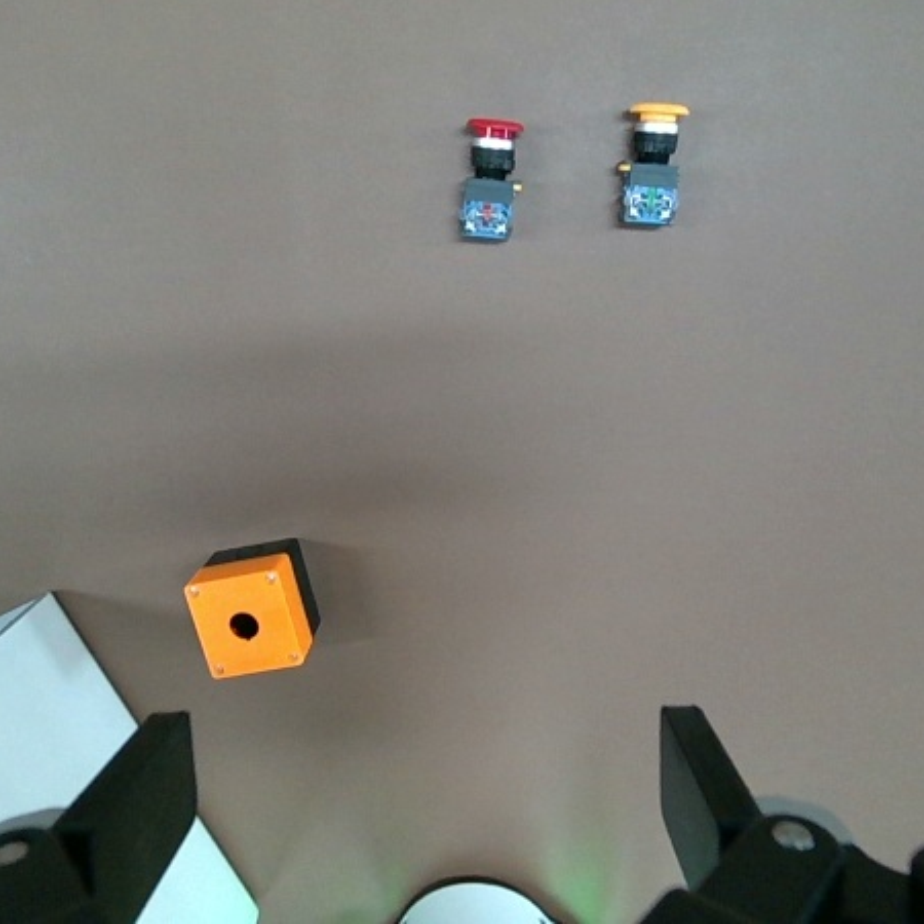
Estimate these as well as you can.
Is the red cap right of the gripper or left of it?
Aligning the TCP with the red cap requires a shift to the right.
From the hand camera, give the red cap's vertical offset from the gripper centerline. Answer in inches.
From the hand camera's perspective, the red cap is offset from the gripper centerline by 8.6 in up.
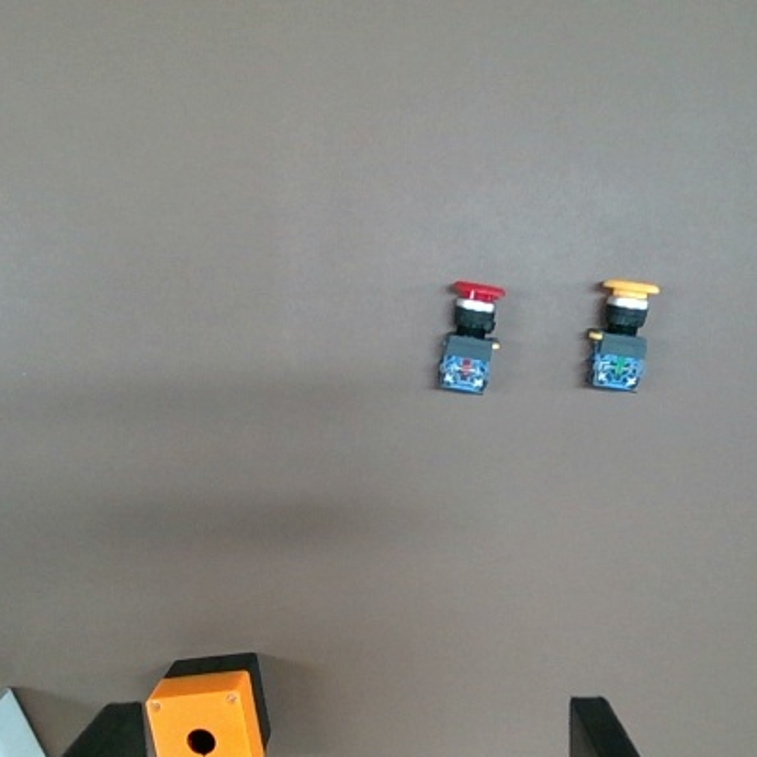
Is the red cap right of the gripper or left of it?
Aligning the TCP with the red cap requires a shift to the right.
From the hand camera, give the red cap's vertical offset from the gripper centerline. Answer in inches.
From the hand camera's perspective, the red cap is offset from the gripper centerline by 5.2 in up.
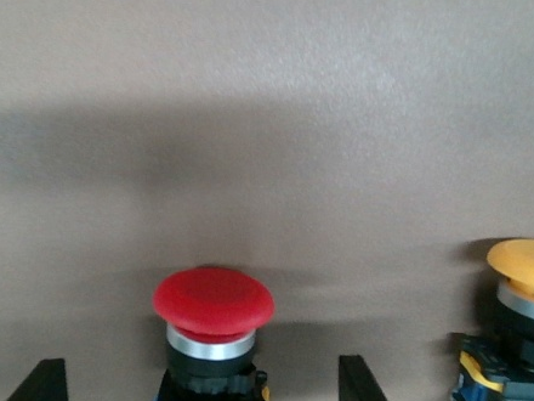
From the hand camera, give the red cap's vertical offset from the gripper centerline. Answer in inches.
From the hand camera's perspective, the red cap is offset from the gripper centerline by 1.1 in up.
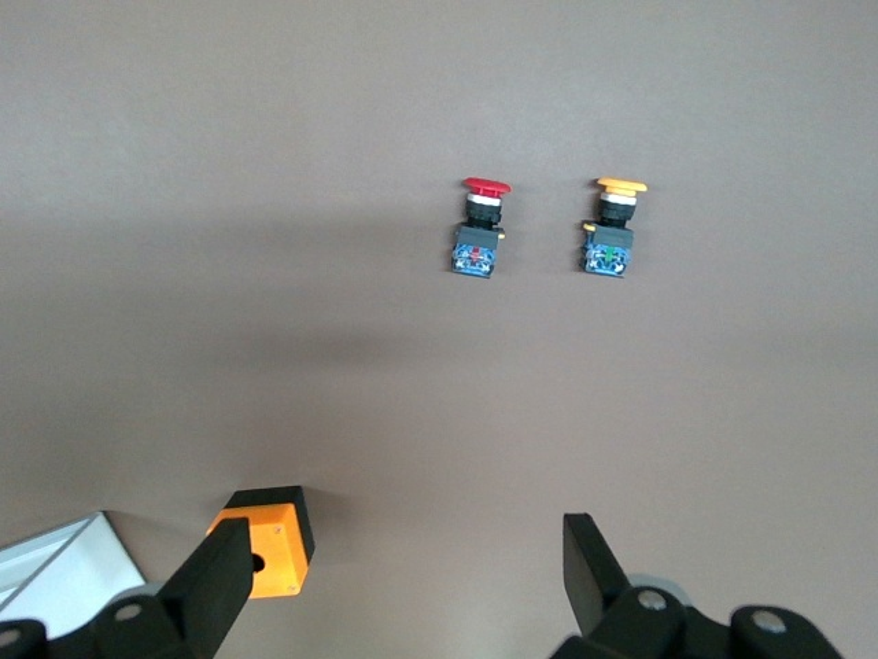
From the hand camera, give the red cap's vertical offset from the gripper centerline. Answer in inches.
From the hand camera's perspective, the red cap is offset from the gripper centerline by 5.6 in up.
